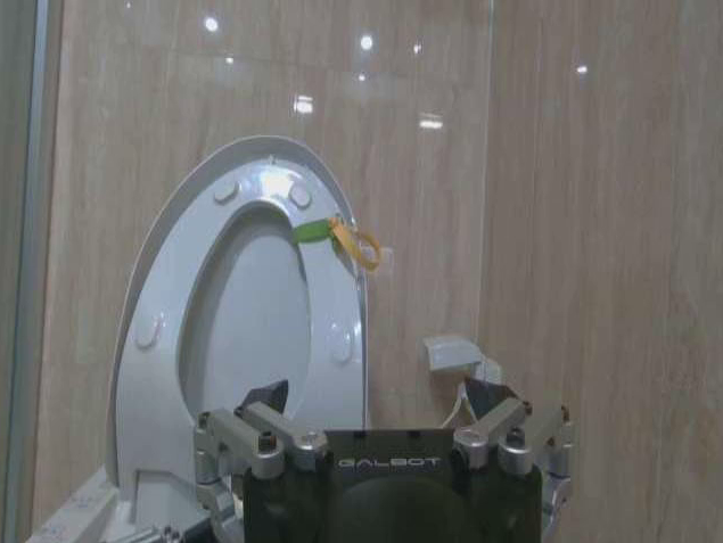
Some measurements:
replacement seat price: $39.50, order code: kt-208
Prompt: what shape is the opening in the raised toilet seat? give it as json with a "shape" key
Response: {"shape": "oval"}

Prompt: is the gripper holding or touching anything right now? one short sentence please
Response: it doesn't seem to be holding anything between its fingers.

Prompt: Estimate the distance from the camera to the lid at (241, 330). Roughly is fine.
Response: 61 cm.

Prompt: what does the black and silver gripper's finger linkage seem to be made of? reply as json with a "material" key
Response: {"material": "metal"}

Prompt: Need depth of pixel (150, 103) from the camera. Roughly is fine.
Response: 91 cm.

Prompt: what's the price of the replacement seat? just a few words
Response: $39.50

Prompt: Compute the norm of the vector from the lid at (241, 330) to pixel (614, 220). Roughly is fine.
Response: 57 cm.

